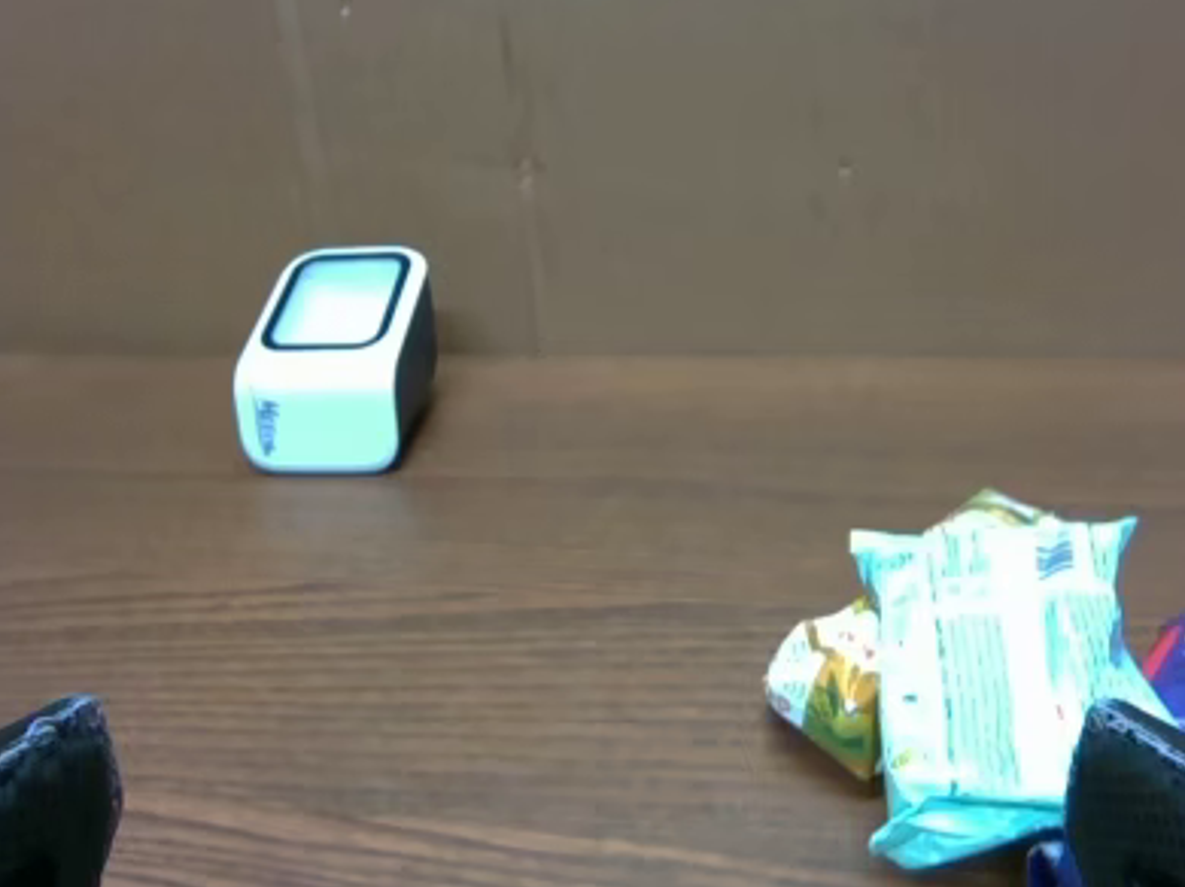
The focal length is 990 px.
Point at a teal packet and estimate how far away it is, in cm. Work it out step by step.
Position in the image: (1004, 654)
Endpoints: (882, 699), (1146, 682)
Apparent size = sqrt((1146 - 882)**2 + (699 - 682)**2) = 265 px
Real size ~ 7.0 cm
Distance from the camera = focal length * real size / apparent size = 990 * 7.0 / 265 = 26.2 cm
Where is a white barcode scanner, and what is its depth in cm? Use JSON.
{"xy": [335, 363], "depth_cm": 52.3}
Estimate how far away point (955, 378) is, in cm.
58.6
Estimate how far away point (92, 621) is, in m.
0.43
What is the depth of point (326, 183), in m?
0.66
